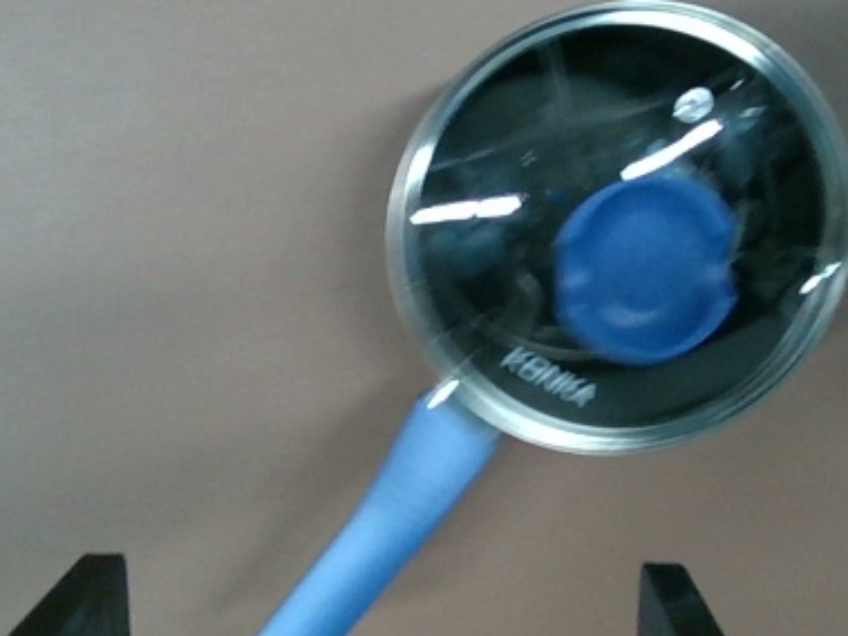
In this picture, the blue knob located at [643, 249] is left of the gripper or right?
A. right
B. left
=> A. right
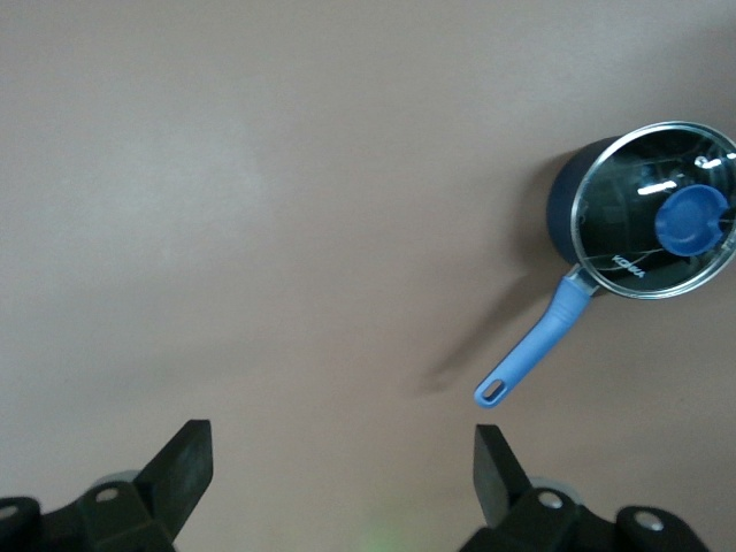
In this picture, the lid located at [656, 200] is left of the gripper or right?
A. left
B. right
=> B. right
